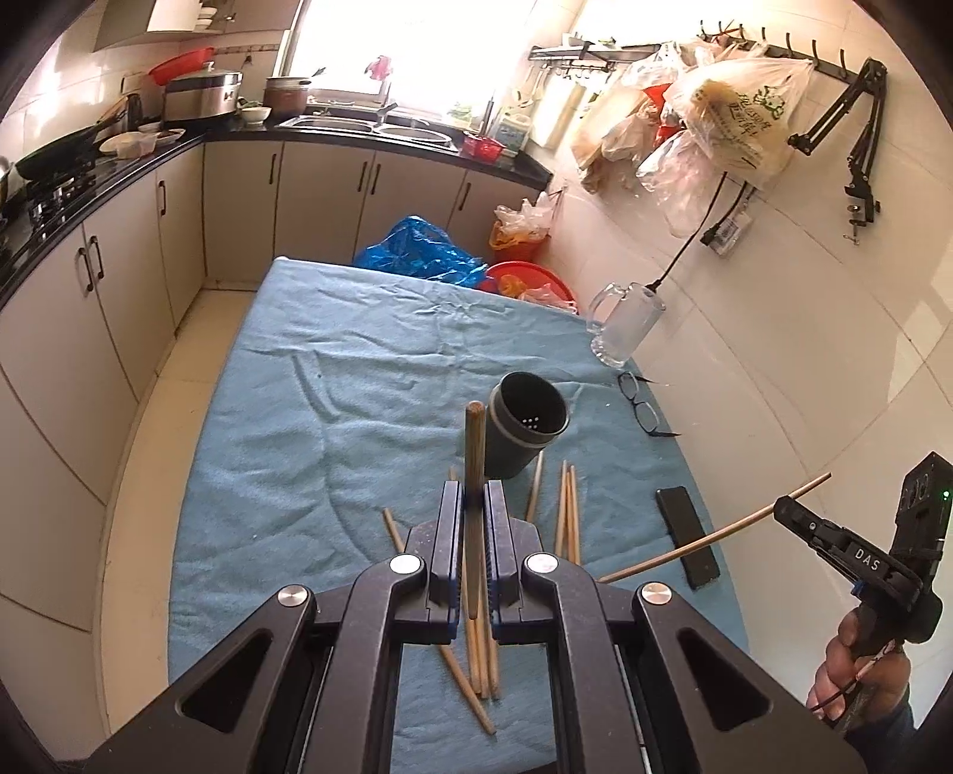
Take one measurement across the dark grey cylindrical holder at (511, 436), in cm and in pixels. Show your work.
Actual size ≈ 9.9 cm
Edge pixels: (525, 466), (529, 372)
Apparent size = sqrt((529 - 525)^2 + (466 - 372)^2) = 94 px
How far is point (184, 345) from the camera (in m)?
1.131
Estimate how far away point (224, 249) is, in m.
1.244
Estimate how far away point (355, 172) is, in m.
1.159
